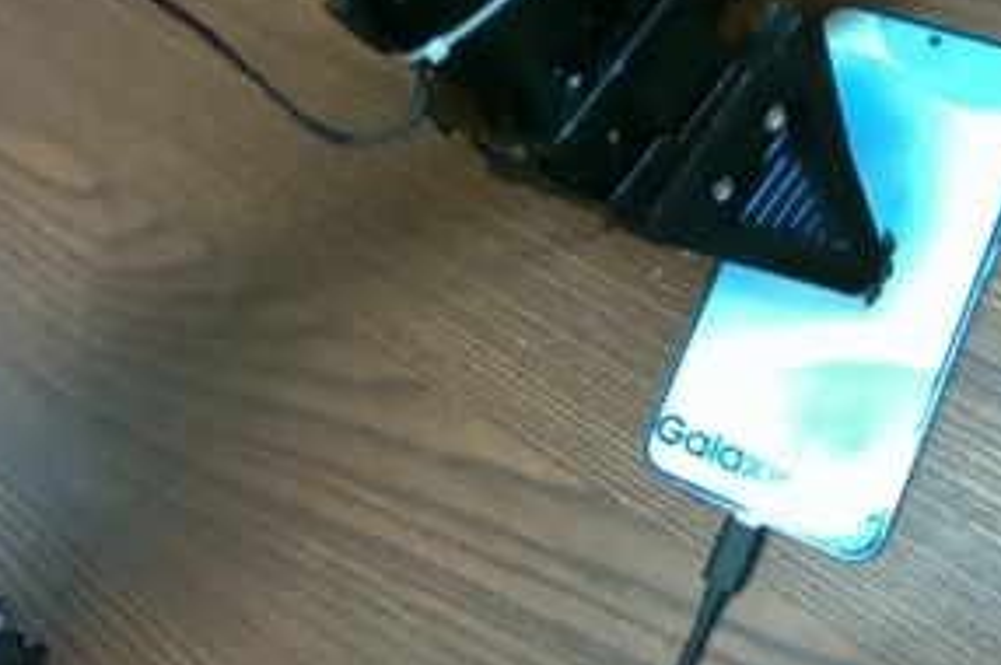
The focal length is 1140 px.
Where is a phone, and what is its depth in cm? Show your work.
Location: (810, 376)
Endpoints: (753, 518), (947, 34)
Size in the image = √((947 − 753)² + (518 − 34)²) = 521 px
Real size ≈ 15.8 cm
Distance = focal length × real size ÷ size in the image = 1140 × 15.8 ÷ 521 = 34.6 cm
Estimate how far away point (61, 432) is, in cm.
44.1
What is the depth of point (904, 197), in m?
0.342
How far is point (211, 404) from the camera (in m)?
0.419
